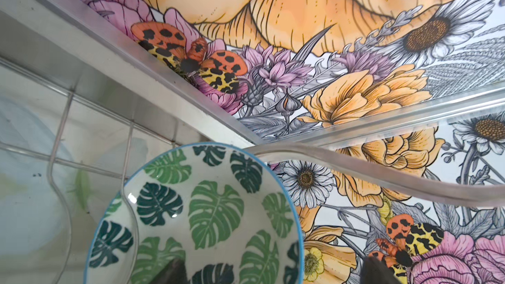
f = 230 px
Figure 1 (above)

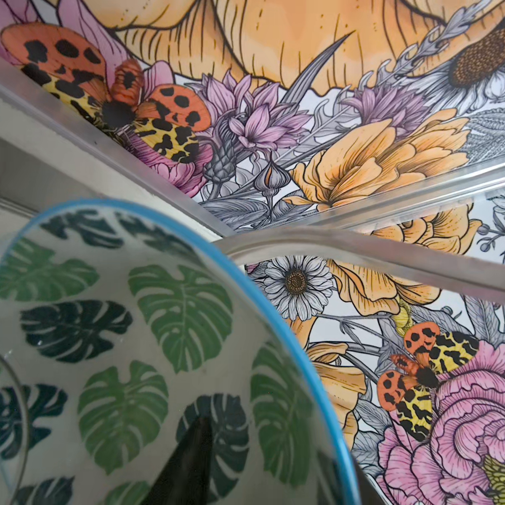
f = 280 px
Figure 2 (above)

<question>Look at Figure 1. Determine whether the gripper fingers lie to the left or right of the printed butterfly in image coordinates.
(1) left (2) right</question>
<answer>(2) right</answer>
